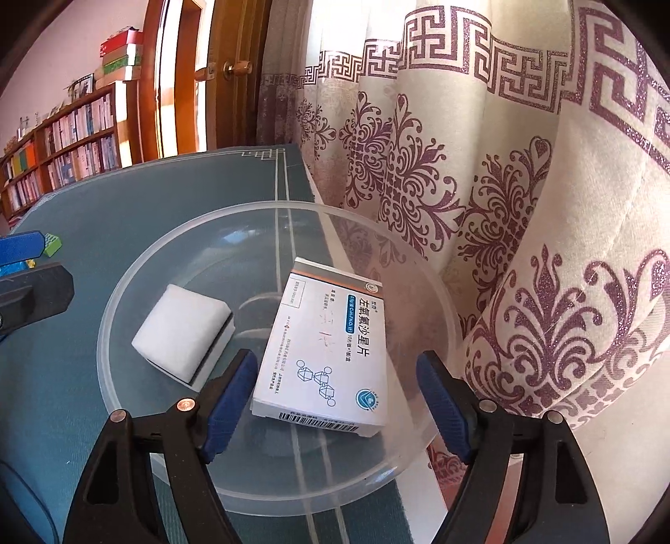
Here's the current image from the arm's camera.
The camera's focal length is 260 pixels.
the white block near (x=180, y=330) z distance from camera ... 0.12 meters.
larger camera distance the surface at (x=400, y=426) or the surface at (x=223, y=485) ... The surface at (x=400, y=426).
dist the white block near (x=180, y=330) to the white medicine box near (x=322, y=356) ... 0.08 meters.
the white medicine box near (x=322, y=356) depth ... 0.12 meters.
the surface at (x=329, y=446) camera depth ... 0.12 meters.
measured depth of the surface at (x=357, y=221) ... 0.21 meters.
